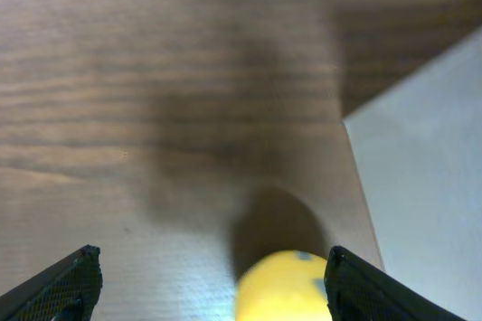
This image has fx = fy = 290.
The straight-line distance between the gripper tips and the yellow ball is 63 mm.
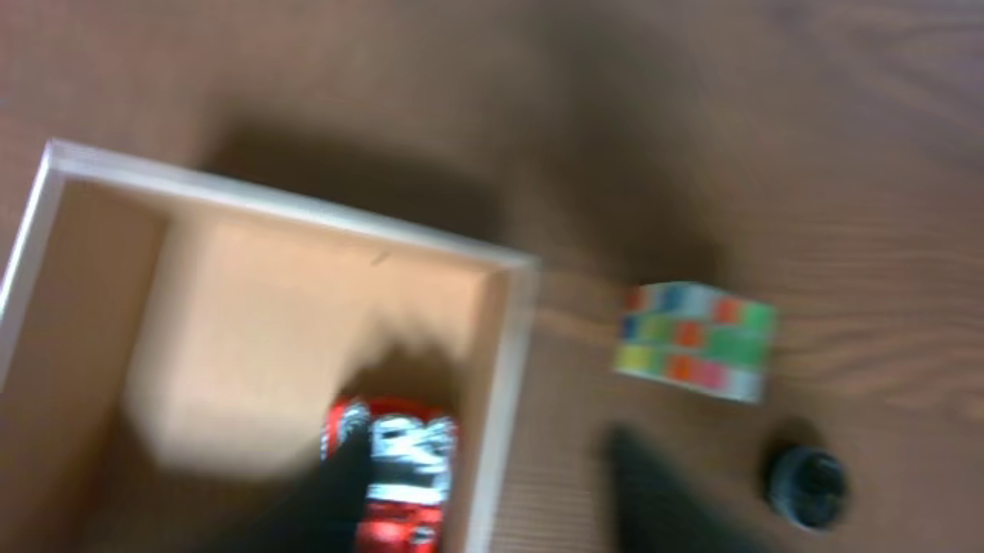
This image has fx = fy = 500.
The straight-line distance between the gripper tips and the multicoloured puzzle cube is 219 mm.
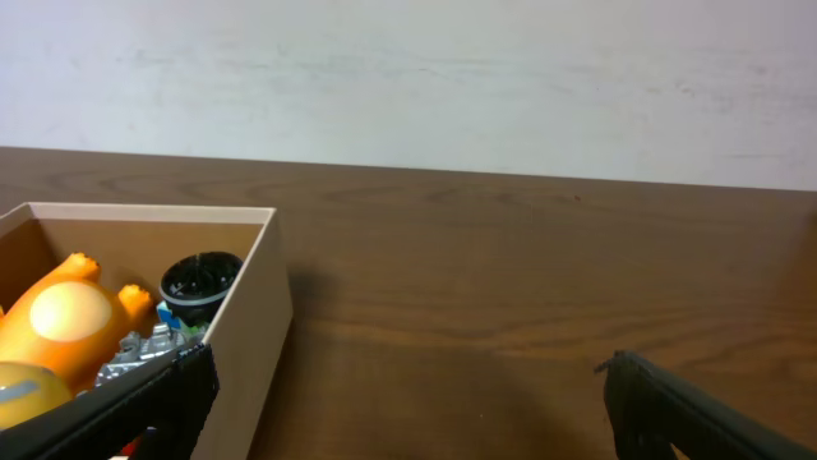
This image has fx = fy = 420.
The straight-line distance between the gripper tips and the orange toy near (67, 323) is 248 mm.
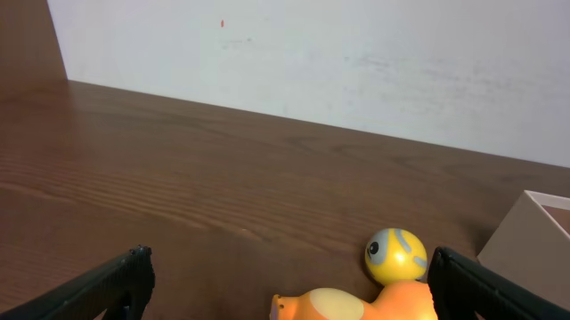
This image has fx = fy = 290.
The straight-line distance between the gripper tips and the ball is 203 mm.
